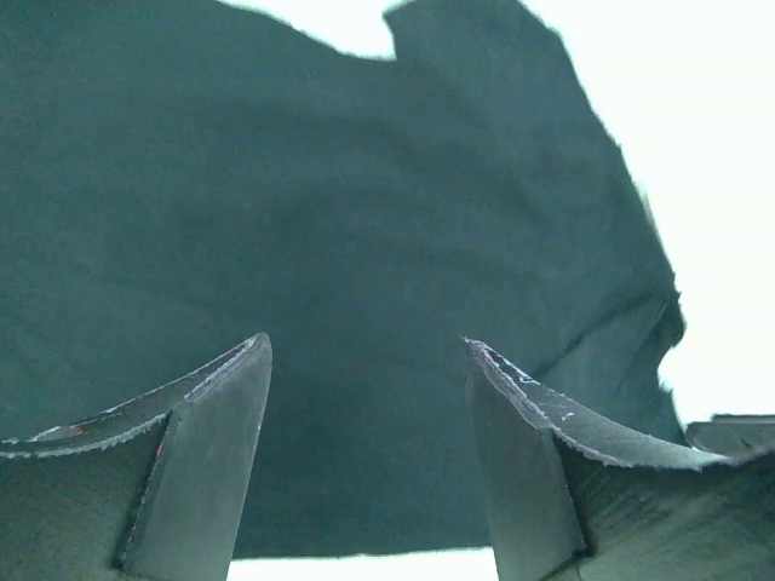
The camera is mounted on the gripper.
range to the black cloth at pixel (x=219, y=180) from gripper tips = 19 centimetres
